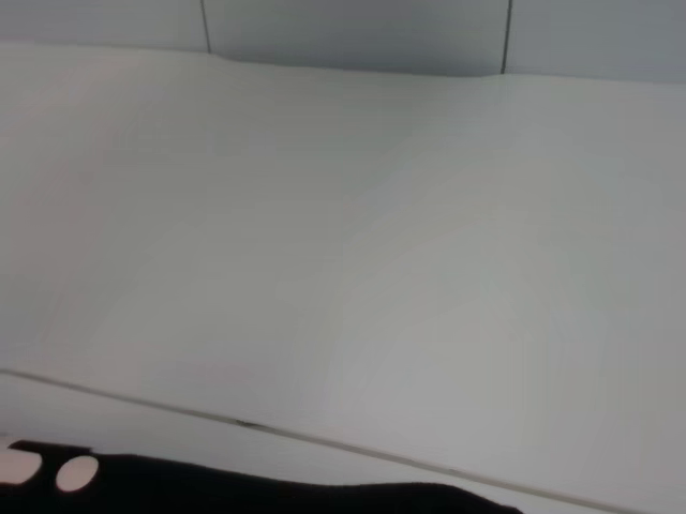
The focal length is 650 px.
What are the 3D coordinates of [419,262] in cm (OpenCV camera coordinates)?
(5.2, 0.3, 47.9)

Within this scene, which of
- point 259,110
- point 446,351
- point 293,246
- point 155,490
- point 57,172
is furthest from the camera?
point 259,110

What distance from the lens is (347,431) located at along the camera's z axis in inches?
13.89

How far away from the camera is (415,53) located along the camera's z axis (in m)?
0.782

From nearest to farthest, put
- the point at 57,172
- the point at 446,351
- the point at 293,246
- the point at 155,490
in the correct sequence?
the point at 155,490
the point at 446,351
the point at 293,246
the point at 57,172

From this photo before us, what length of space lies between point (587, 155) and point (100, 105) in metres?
0.533

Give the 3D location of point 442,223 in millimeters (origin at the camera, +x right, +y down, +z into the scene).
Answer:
(75, -29, 523)

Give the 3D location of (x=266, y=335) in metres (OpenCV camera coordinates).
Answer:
(-0.053, 0.050, 0.418)

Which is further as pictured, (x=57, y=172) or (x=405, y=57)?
(x=405, y=57)

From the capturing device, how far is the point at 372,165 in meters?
0.610

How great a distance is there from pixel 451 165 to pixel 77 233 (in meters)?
0.330

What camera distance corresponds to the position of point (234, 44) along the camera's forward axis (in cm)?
85.0

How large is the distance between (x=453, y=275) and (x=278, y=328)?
13.3cm

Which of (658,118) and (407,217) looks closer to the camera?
(407,217)

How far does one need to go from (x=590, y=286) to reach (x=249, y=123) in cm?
40.3

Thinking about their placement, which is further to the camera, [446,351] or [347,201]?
[347,201]

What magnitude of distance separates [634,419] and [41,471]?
1.025 feet

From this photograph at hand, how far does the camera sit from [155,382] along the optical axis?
387 millimetres

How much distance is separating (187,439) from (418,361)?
0.141 m

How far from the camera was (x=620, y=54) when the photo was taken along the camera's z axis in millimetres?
725

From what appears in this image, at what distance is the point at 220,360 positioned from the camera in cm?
40.0

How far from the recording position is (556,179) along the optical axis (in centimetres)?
57.8

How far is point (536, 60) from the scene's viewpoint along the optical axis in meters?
0.752
